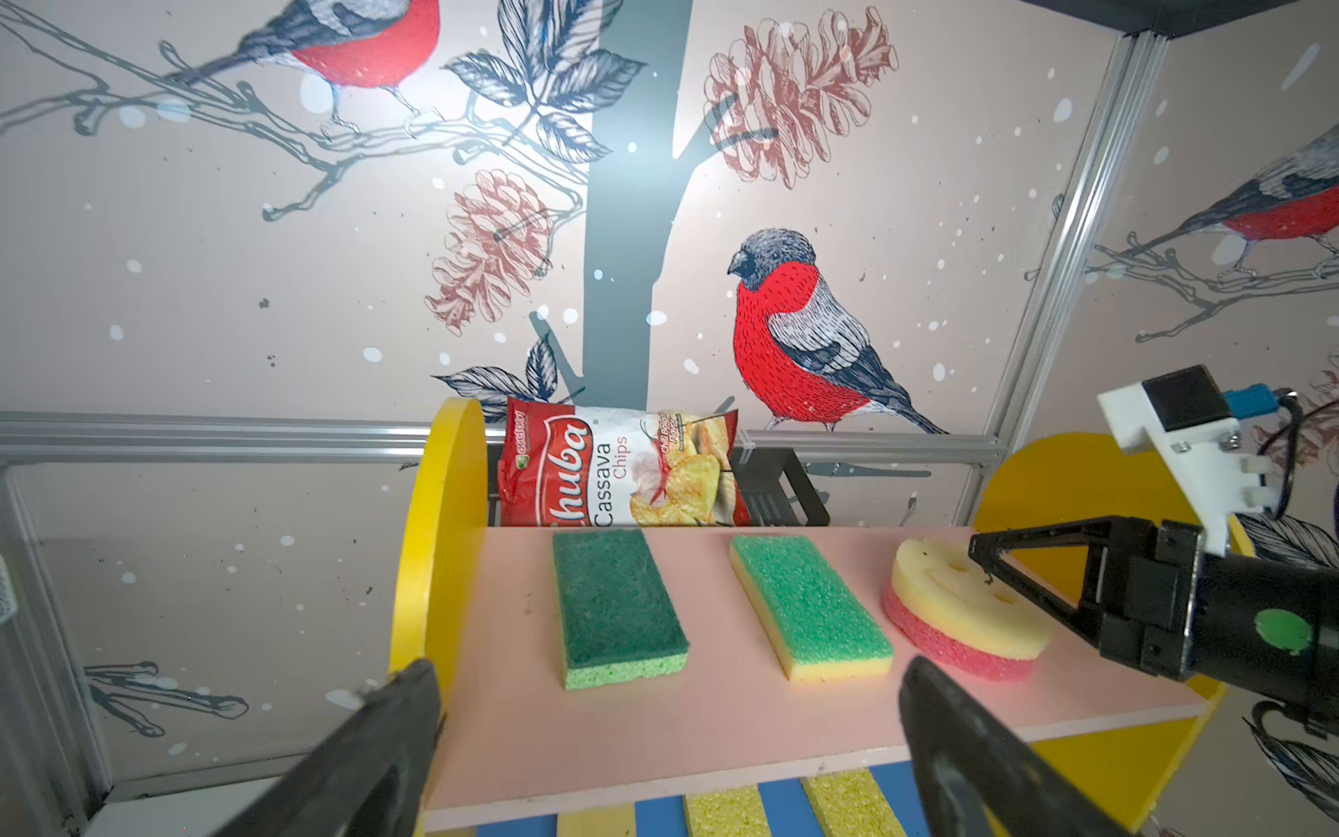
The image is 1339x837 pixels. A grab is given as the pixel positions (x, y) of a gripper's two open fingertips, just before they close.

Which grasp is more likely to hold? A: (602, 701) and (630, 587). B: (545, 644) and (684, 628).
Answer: B

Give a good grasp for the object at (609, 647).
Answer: [[540, 609], [672, 595]]

